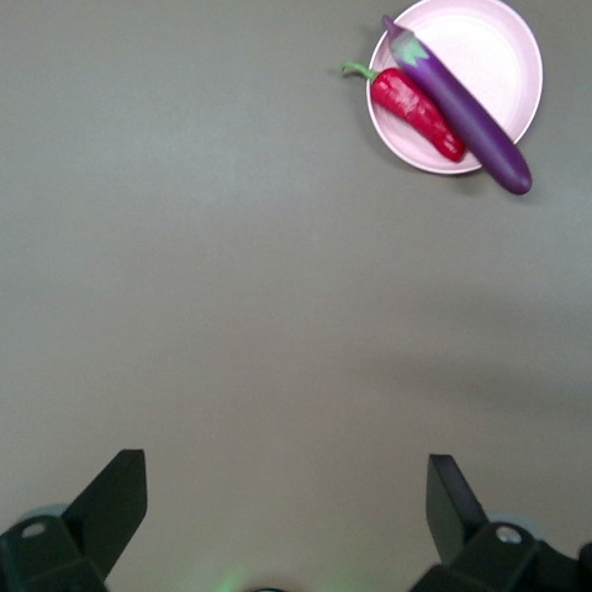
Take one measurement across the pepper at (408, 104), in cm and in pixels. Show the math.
Actual size ≈ 14.8 cm
Opposite edges: (369, 68), (463, 155)
Apparent size = √((463 - 369)² + (155 - 68)²) = 128 px
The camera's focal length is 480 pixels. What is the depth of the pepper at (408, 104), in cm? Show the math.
Depth = focal length · actual size / apparent size = 480 · 14.8 / 128 = 55.5 cm
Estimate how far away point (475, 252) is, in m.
0.601
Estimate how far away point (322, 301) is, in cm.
62.8
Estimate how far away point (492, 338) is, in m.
0.617
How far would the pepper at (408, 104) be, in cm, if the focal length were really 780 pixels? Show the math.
Depth = focal length · actual size / apparent size = 780 · 14.8 / 128 = 90.2 cm
